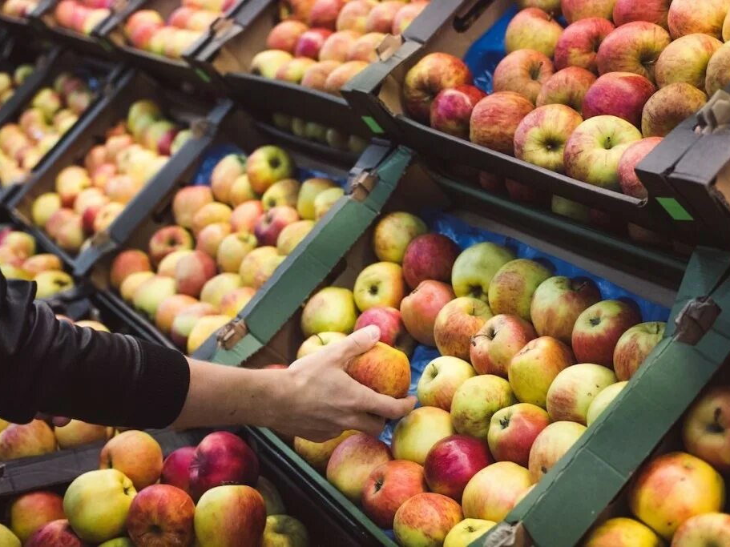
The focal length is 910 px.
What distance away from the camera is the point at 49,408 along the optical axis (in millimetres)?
1949

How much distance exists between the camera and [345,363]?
2.40 metres

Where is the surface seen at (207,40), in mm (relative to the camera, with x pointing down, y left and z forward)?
(-1051, 708, 4122)

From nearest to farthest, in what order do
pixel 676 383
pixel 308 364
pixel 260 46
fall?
1. pixel 676 383
2. pixel 308 364
3. pixel 260 46

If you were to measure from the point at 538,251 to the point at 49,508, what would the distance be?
5.43ft

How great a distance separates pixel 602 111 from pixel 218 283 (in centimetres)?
180

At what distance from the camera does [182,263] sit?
12.8 feet

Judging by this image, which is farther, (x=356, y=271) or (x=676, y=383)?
(x=356, y=271)

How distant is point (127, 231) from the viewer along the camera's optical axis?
421cm

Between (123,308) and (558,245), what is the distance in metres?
2.05

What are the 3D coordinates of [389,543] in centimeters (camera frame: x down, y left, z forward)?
(64, -6, 218)

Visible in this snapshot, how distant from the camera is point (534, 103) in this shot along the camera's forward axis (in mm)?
2804

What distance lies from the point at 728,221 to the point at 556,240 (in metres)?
0.88

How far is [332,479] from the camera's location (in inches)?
98.4

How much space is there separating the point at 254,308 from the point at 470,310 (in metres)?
0.76

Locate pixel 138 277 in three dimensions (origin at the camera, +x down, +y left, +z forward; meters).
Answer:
(0.02, 1.01, 4.07)

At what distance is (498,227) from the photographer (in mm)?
2962

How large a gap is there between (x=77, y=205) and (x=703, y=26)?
355cm

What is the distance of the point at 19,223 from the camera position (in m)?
5.26

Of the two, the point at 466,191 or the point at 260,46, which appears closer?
the point at 466,191

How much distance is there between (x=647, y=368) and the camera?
190 cm

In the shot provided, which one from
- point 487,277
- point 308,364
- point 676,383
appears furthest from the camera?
point 487,277

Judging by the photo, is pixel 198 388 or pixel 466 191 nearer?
pixel 198 388
